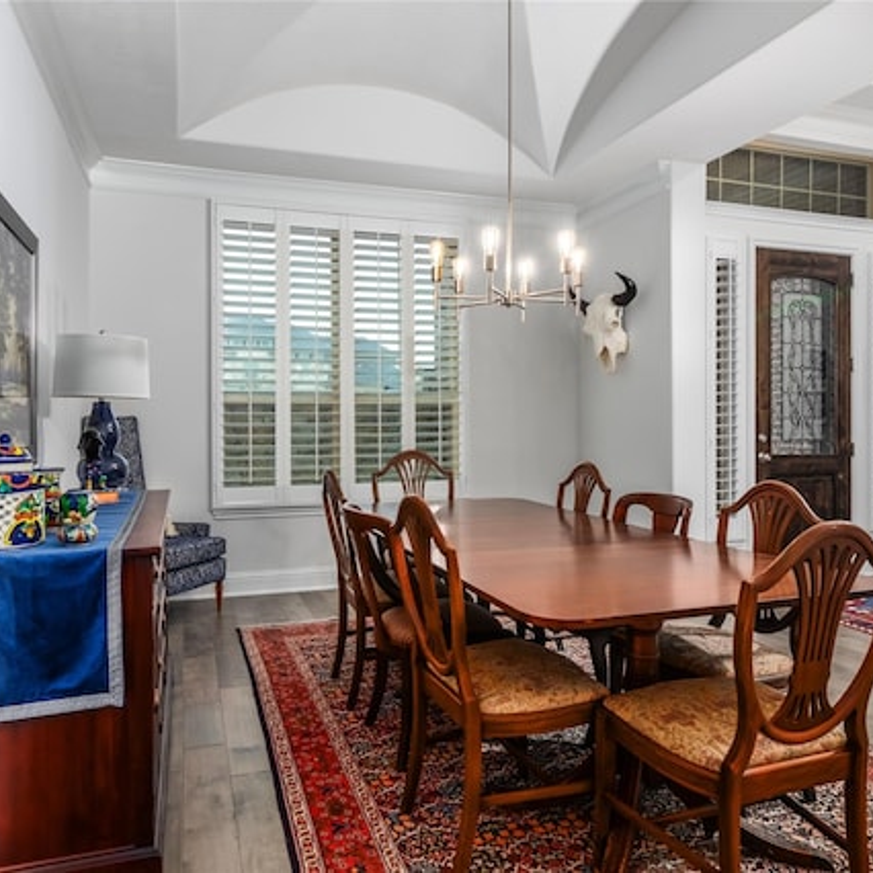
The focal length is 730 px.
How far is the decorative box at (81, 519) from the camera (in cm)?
206.3
